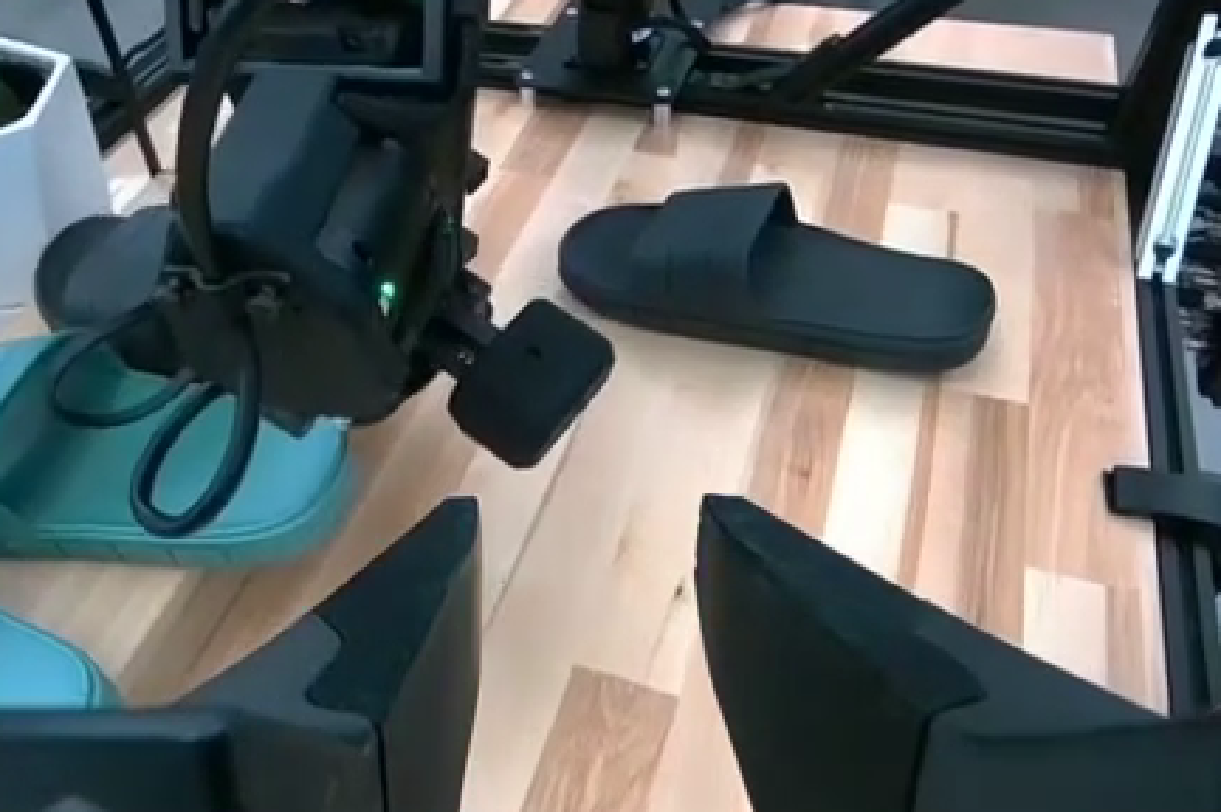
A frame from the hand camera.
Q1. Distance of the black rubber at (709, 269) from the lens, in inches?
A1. roughly 19.4 in

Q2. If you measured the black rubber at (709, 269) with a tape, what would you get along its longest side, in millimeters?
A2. roughly 238 mm

